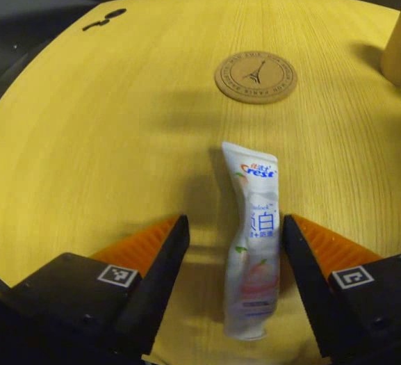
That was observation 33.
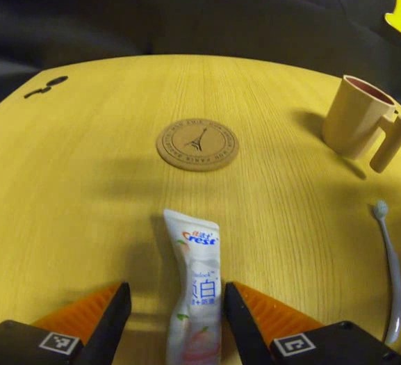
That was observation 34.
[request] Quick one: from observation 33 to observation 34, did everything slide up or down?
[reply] down
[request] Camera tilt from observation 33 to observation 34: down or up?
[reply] up
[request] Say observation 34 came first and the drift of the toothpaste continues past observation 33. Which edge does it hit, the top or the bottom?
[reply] the top
